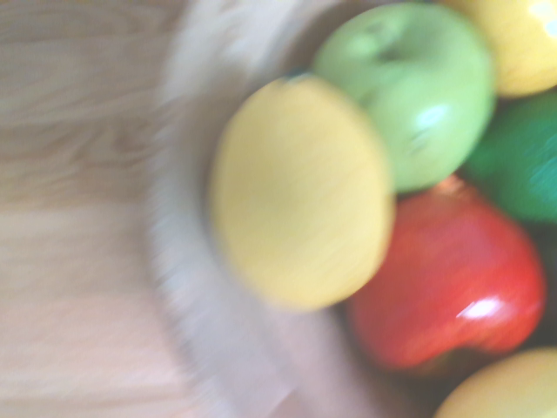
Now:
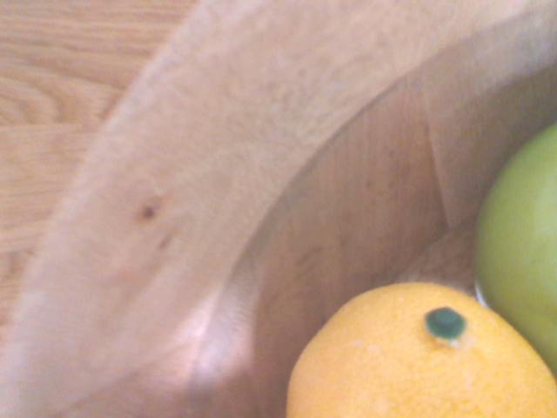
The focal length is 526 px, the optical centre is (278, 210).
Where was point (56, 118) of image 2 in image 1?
[122, 32]
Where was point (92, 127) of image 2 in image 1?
[148, 36]
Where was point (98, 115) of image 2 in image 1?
[151, 28]
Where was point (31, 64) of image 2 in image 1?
out of view
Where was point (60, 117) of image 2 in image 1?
[125, 30]
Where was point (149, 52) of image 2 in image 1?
out of view
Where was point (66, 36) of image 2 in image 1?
out of view
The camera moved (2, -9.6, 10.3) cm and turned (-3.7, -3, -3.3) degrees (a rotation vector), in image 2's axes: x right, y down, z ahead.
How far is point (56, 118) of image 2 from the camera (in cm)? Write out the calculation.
Same point in image 1: (122, 32)
Lens distortion: small
Without the rotation = (122, 32) rotated by (3.7, 3, 3.3) degrees = (160, -12)
Disparity in y = -12 - 118 = -130 px
Pixels from centre = -12 - 210 = -222 px
Depth = (focal length · move down - pixels from centre · move ahead) / disparity = (526 · (-9.6) - (-222) · 10.3) / (-130) = (-5049.6 - (-2286.6)) / (-130) = -2763 / (-130) = 21.3 cm
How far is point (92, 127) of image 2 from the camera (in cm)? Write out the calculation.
Same point in image 1: (148, 36)
Lens distortion: small
Without the rotation = (148, 36) rotated by (3.7, 3, 3.3) degrees = (185, -7)
Disparity in y = -7 - 127 = -134 px
Pixels from centre = -7 - 210 = -217 px
Depth = (focal length · move down - pixels from centre · move ahead) / disparity = (526 · (-9.6) - (-217) · 10.3) / (-134) = (-5049.6 - (-2235.1)) / (-134) = -2814.5 / (-134) = 21.0 cm
